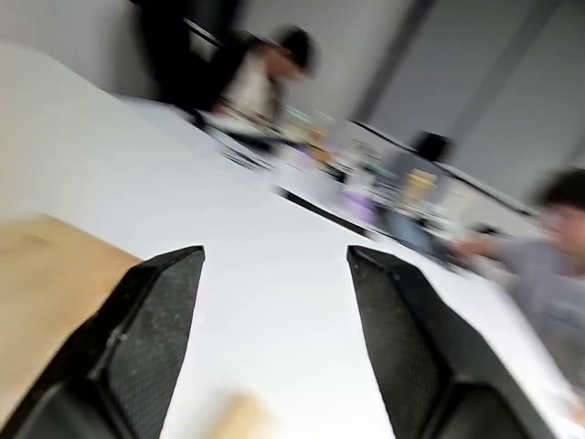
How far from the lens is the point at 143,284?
66 mm

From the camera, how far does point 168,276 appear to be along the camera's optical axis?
0.07 m

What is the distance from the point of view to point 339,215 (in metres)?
0.67

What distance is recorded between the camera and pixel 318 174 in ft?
2.93

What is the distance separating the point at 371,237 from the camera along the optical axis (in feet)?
2.15

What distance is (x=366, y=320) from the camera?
0.09 metres

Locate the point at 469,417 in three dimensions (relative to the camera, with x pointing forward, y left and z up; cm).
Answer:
(5.1, -3.3, -3.3)

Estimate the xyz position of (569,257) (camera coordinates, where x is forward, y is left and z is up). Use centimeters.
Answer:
(80.8, -82.7, -6.5)

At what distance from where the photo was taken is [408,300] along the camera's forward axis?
0.204 ft

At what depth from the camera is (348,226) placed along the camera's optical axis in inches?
25.27

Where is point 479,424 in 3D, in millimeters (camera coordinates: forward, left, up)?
(49, -34, -34)

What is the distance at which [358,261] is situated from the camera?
9.1cm
